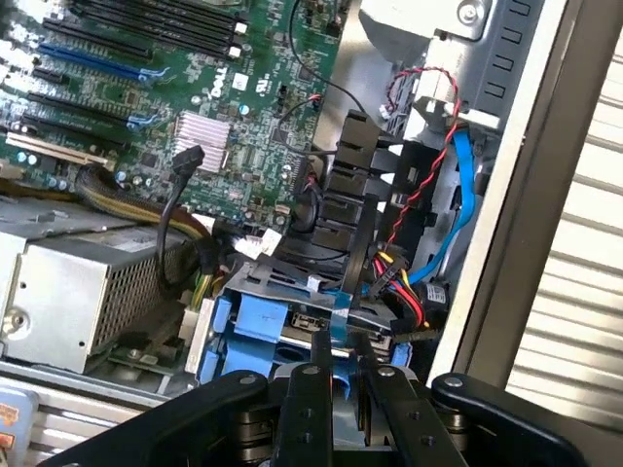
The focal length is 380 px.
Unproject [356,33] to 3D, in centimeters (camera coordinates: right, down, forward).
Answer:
(4.2, -18.7, 34.8)

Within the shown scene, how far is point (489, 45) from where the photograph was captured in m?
0.263

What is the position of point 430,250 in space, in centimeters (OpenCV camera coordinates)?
(8.3, 0.9, 26.5)

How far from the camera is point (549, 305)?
391 millimetres

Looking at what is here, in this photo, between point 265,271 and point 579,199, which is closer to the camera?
point 265,271

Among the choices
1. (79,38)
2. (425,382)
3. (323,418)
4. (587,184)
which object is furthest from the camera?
(587,184)

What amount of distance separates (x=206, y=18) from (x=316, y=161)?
0.157 m

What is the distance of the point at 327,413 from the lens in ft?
0.281

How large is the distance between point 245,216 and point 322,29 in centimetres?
18.0

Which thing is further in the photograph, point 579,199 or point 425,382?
point 579,199

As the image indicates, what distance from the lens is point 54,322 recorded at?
0.203m

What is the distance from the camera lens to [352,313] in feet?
0.763

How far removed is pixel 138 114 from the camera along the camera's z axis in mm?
338

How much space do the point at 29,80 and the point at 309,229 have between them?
0.277 m

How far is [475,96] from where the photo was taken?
0.265 metres

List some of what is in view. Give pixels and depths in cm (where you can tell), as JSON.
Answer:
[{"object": "green motherboard", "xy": [165, 88], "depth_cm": 33.8}, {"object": "blue cable", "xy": [464, 195]}, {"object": "small finned heatsink", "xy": [201, 130], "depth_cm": 33.4}, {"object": "perforated grey power supply", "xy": [69, 288], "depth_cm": 20.2}, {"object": "disk", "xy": [266, 317], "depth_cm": 21.8}]

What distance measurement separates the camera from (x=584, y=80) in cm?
19.9

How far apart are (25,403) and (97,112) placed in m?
0.288
